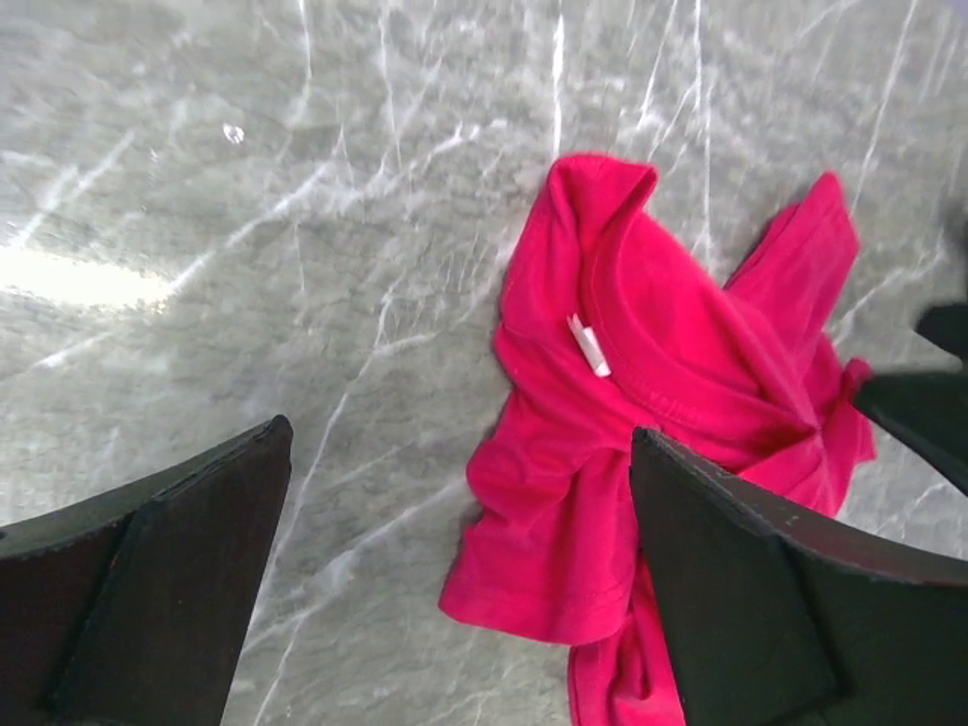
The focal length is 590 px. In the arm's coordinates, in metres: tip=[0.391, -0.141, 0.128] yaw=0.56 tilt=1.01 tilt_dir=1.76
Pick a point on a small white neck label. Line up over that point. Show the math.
Small white neck label: at (583, 333)
Where the gripper would land: (333, 412)
Error right in the image ≈ 0.101 m
Error up in the image ≈ 0.037 m
Image right, in the arm's axes = (cos(yaw), sin(yaw)) = (cos(0.56), sin(0.56)) = (0.847, 0.531)
Image up, in the arm's axes = (-sin(yaw), cos(yaw)) = (-0.531, 0.847)
Move = error right · image right + error up · image up = 0.101 · (0.847, 0.531) + 0.037 · (-0.531, 0.847) = (0.066, 0.085) m
New position = tip + move = (0.391, -0.141) + (0.066, 0.085) = (0.457, -0.056) m
Distance to move = √(0.066² + 0.085²) = 0.108 m
Lined up before the move (within 0.02 m)? 0.108 ≥ 0.02, so no
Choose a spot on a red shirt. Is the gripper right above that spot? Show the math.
Red shirt: at (731, 369)
Where the gripper would land: (333, 412)
Error right in the image ≈ 0.178 m
Error up in the image ≈ 0.022 m
Image right, in the arm's axes = (cos(yaw), sin(yaw)) = (cos(0.56), sin(0.56)) = (0.847, 0.531)
Image up, in the arm's axes = (-sin(yaw), cos(yaw)) = (-0.531, 0.847)
Move = error right · image right + error up · image up = 0.178 · (0.847, 0.531) + 0.022 · (-0.531, 0.847) = (0.139, 0.113) m
New position = tip + move = (0.391, -0.141) + (0.139, 0.113) = (0.530, -0.028) m
Distance to move = √(0.139² + 0.113²) = 0.179 m
Lined up (within 0.02 m)? 0.179 ≥ 0.02, so no
